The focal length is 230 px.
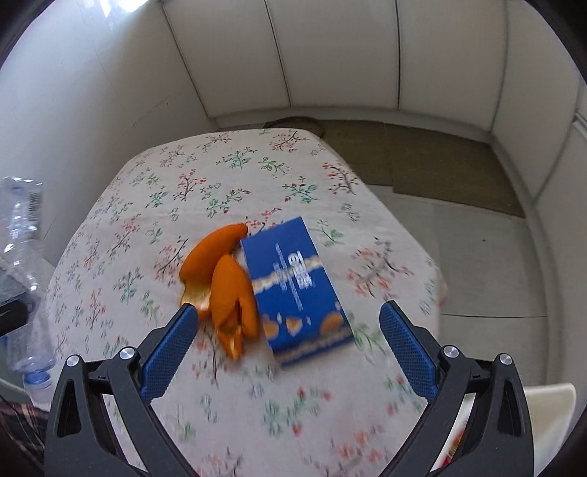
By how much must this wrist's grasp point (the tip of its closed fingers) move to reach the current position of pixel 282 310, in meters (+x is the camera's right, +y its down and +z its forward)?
(-0.006, 0.010, 0.020)

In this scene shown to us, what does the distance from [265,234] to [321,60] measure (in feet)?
2.370

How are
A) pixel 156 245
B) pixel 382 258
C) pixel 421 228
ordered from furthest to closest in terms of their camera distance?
pixel 421 228
pixel 156 245
pixel 382 258

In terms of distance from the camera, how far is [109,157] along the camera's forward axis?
0.486 metres

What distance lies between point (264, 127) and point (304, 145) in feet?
2.255

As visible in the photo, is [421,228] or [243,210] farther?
[421,228]

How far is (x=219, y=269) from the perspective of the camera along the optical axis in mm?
177

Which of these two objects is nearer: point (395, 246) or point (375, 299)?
point (375, 299)

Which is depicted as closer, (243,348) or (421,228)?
(243,348)

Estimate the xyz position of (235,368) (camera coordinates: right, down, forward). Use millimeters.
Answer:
(-41, 96, 151)

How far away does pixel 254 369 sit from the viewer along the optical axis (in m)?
0.148

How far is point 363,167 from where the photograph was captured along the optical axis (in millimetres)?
619

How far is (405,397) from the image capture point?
114 mm

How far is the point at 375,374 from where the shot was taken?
13.0 centimetres

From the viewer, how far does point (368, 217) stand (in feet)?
0.669

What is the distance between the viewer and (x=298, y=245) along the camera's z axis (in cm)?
17.2

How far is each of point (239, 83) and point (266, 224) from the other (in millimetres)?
789

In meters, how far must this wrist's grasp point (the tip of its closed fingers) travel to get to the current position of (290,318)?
0.022

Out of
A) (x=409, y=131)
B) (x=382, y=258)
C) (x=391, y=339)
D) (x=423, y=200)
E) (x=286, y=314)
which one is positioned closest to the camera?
(x=391, y=339)

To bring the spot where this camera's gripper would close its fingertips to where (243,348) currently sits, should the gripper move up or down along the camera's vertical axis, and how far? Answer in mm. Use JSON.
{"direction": "down", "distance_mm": 43}

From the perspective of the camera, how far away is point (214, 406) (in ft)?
0.442

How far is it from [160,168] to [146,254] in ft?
0.560

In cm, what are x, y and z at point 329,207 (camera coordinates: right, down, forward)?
(4.0, -3.5, 22.0)

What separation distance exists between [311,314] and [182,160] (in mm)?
310

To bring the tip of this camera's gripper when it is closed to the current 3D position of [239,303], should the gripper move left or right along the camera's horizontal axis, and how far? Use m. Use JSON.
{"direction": "left", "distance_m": 0.038}

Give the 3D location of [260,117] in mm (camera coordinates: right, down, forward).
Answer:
(-122, -531, 855)

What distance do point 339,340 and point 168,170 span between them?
1.105 ft
